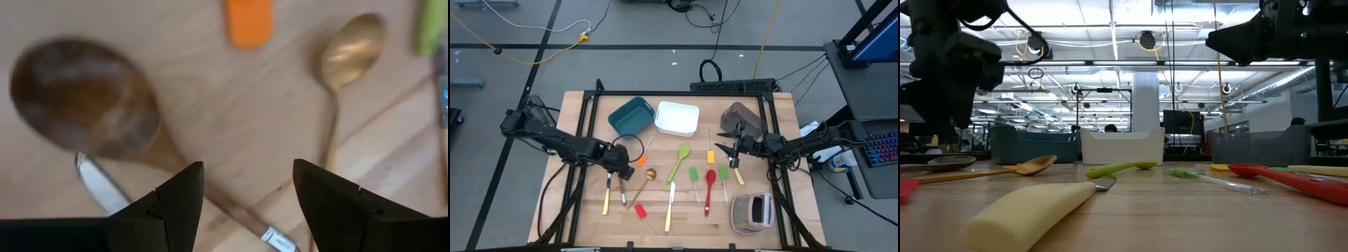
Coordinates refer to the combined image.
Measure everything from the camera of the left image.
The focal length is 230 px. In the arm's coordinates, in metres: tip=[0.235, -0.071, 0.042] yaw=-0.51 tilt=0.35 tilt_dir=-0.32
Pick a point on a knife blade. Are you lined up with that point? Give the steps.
Knife blade: pixel (101, 186)
Spot straight below the gripper: (216, 137)
Offset right in the picture: about -0.074 m
Offset up in the picture: about -0.023 m
Picture right, in the arm's axes = (cos(yaw), sin(yaw)) = (cos(-0.51), sin(-0.51)) = (0.873, -0.488)
Picture up, in the arm's axes = (-sin(yaw), cos(yaw)) = (0.488, 0.873)
Move = offset right * picture right + offset up * picture up = -0.074 * (0.873, -0.488) + (-0.023) * (0.488, 0.873) = (-0.076, 0.016) m
Target = tip + move = (0.235, -0.071) + (-0.076, 0.016) = (0.159, -0.055) m
Distance to move = sqrt((-0.076)^2 + 0.016^2) = 0.078 m
Lined up (within 0.02 m)? 0.078 >= 0.02, so no
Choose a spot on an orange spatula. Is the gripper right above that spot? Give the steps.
Orange spatula: pixel (249, 20)
Spot straight below the gripper: (216, 137)
Offset right in the picture: about 0.021 m
Offset up in the picture: about 0.073 m
Picture right, in the arm's axes = (cos(yaw), sin(yaw)) = (cos(-0.51), sin(-0.51)) = (0.873, -0.488)
Picture up, in the arm's axes = (-sin(yaw), cos(yaw)) = (0.488, 0.873)
Move = offset right * picture right + offset up * picture up = 0.021 * (0.873, -0.488) + 0.073 * (0.488, 0.873) = (0.054, 0.053) m
Target = tip + move = (0.235, -0.071) + (0.054, 0.053) = (0.289, -0.018) m
Distance to move = sqrt(0.054^2 + 0.053^2) = 0.076 m
Lined up (within 0.02 m)? 0.076 >= 0.02, so no
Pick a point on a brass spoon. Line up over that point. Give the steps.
Brass spoon: pixel (347, 42)
Spot straight below the gripper: (216, 137)
Offset right in the picture: about 0.097 m
Offset up in the picture: about 0.062 m
Picture right, in the arm's axes = (cos(yaw), sin(yaw)) = (cos(-0.51), sin(-0.51)) = (0.873, -0.488)
Picture up, in the arm's axes = (-sin(yaw), cos(yaw)) = (0.488, 0.873)
Move = offset right * picture right + offset up * picture up = 0.097 * (0.873, -0.488) + 0.062 * (0.488, 0.873) = (0.115, 0.007) m
Target = tip + move = (0.235, -0.071) + (0.115, 0.007) = (0.350, -0.064) m
Distance to move = sqrt(0.115^2 + 0.007^2) = 0.115 m
Lined up before the move (within 0.02 m)? 0.115 >= 0.02, so no
